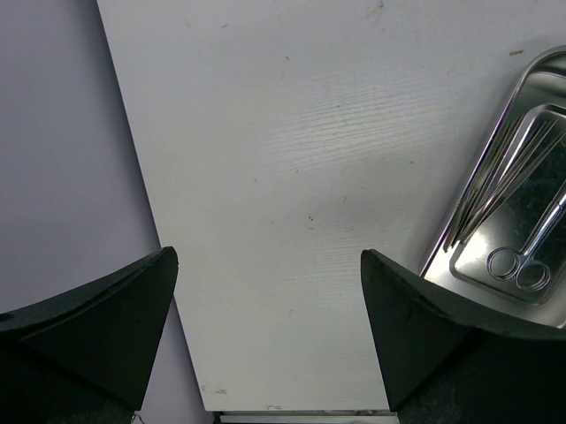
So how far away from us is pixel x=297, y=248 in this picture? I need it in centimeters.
37.1
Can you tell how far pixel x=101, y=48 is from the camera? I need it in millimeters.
379
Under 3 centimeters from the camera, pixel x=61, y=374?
No.
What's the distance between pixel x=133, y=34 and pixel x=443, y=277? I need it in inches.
16.0
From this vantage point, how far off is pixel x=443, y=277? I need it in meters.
0.342
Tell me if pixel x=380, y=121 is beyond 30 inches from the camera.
No.
